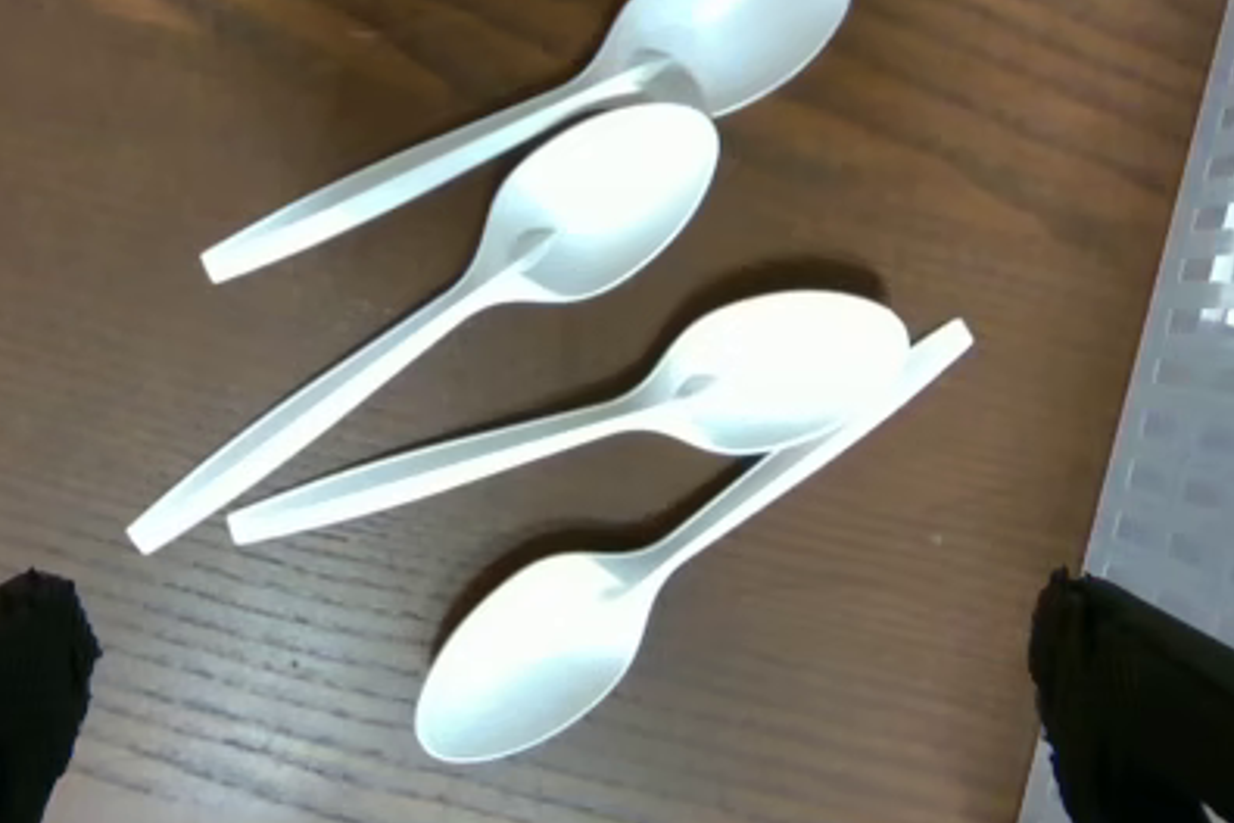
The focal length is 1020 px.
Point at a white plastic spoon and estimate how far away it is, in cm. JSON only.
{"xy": [599, 194], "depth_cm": 24.3}
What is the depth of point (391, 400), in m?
0.248
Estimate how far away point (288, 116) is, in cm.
24.6
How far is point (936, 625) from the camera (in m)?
0.263
